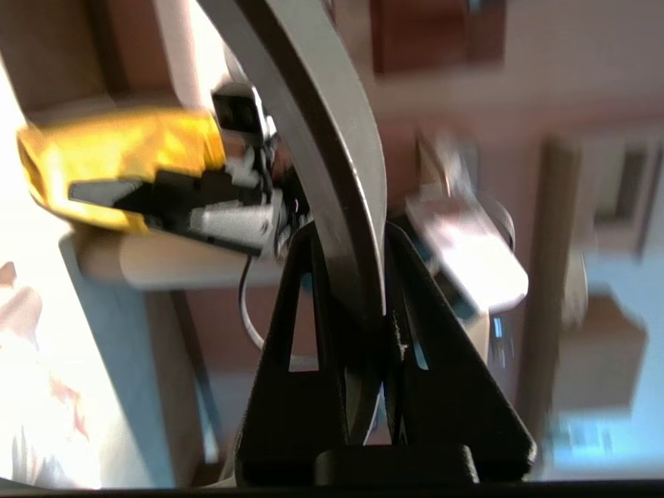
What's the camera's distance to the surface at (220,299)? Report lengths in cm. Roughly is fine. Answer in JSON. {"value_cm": 133}
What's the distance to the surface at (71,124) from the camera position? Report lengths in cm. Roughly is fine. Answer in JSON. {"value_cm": 81}
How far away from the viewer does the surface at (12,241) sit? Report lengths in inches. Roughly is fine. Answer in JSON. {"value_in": 31}
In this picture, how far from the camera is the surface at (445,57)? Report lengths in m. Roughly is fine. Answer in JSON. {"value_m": 1.06}
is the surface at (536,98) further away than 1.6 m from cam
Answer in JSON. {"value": false}
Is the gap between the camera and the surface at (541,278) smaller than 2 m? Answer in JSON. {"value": true}
